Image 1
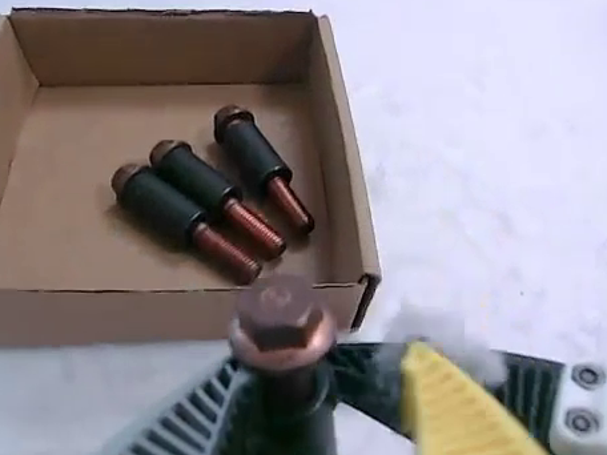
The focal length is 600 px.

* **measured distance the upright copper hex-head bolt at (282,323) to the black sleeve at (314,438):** 3.1 cm
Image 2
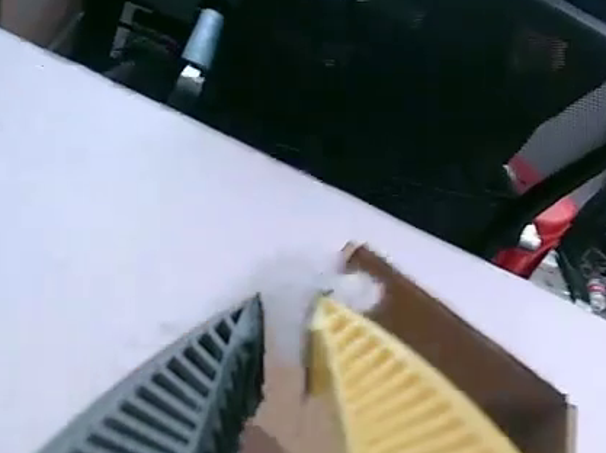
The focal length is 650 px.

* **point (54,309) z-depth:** 30.6 cm
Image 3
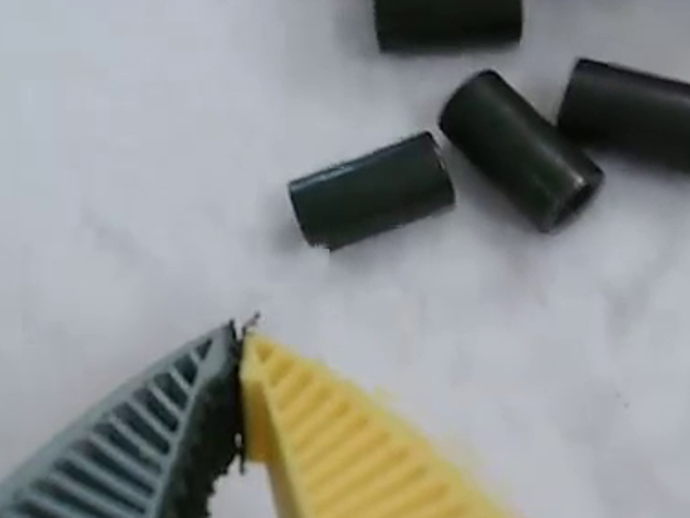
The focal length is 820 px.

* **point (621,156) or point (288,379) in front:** point (288,379)
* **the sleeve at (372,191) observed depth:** 17.7 cm
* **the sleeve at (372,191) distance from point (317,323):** 3.2 cm
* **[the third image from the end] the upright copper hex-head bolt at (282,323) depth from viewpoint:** 10.6 cm
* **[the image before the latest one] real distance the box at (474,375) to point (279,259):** 13.2 cm
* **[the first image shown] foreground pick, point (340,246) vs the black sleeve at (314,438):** the black sleeve at (314,438)
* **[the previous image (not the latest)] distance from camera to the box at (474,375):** 38.0 cm
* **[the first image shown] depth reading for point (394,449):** 20.5 cm
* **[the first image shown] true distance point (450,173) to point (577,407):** 18.9 cm
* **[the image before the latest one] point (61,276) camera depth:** 32.2 cm
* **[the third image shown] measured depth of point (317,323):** 18.6 cm
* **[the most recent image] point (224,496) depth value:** 17.7 cm
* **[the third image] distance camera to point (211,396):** 11.4 cm
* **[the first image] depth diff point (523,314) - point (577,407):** 13.2 cm
